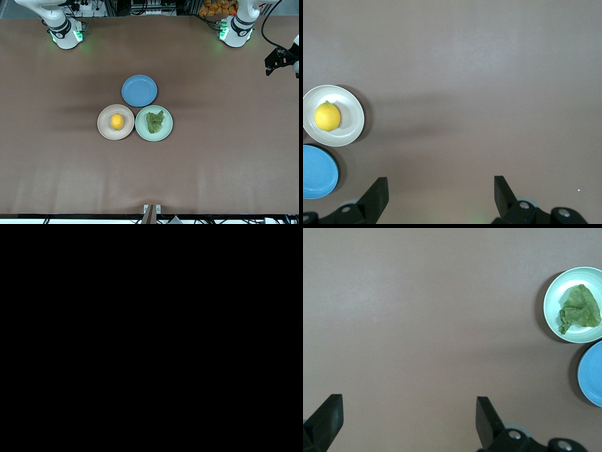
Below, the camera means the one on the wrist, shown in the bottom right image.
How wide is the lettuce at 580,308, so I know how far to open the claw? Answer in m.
0.094 metres.
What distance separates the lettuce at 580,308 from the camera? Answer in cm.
58.6 centimetres.
